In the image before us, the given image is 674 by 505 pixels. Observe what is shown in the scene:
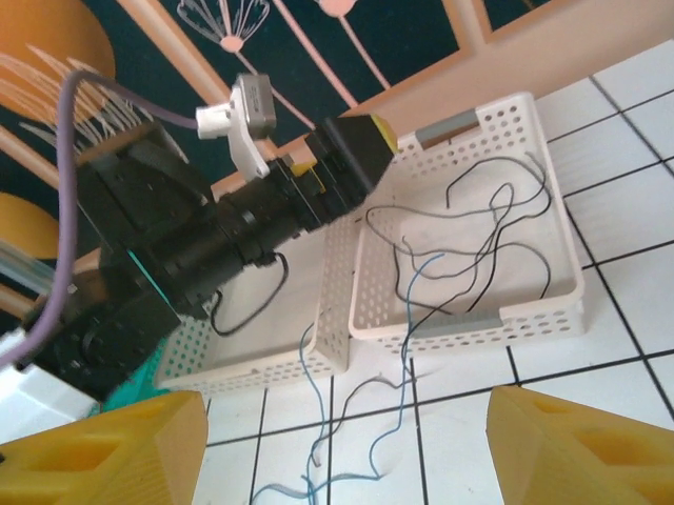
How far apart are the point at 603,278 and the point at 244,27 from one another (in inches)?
20.24

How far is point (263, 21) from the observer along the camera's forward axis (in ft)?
1.75

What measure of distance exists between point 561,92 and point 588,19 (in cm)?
8.8

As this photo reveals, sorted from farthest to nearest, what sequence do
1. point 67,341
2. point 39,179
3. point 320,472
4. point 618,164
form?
point 39,179 > point 618,164 > point 320,472 > point 67,341

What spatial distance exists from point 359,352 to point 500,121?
1.089ft

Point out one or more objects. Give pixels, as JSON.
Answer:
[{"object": "blue cable", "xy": [321, 417]}]

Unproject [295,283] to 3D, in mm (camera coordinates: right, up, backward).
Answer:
(-62, -40, -623)

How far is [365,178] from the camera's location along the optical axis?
0.964 feet

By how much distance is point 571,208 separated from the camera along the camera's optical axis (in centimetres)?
45.3

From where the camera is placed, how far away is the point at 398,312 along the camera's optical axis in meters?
0.49

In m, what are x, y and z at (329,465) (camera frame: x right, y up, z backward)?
(-0.008, -0.214, -0.425)

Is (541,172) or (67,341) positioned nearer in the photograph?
(67,341)

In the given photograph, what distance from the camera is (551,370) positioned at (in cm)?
36.8

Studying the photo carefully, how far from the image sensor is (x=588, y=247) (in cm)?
41.8

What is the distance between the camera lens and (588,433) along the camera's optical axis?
0.07 metres

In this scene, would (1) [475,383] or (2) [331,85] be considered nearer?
(1) [475,383]

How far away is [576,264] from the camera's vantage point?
0.33 metres

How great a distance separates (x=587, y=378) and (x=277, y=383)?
334 mm
